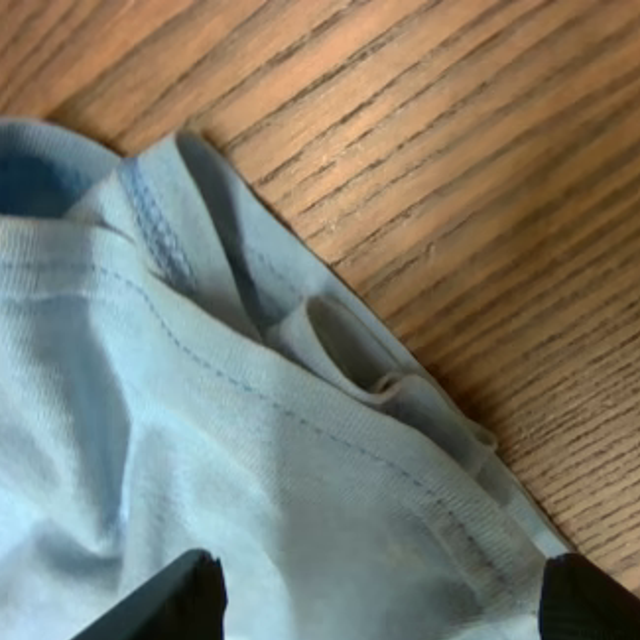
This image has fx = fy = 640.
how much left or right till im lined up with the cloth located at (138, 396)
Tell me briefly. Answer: I'd say 53 mm to the left.
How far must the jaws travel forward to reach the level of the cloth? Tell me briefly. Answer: I'd say 51 mm.
